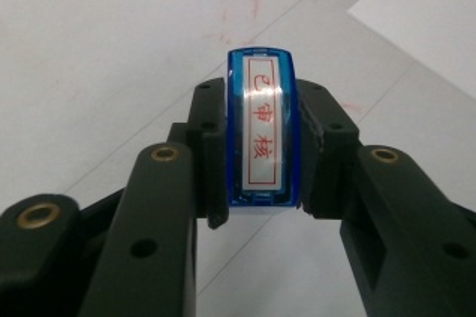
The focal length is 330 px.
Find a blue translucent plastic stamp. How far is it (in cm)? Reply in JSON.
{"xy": [262, 109], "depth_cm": 10.2}
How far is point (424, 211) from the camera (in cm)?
6.1
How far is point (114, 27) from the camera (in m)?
0.231
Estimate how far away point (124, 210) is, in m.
0.062
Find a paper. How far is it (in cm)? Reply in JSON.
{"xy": [467, 27], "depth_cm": 23.0}
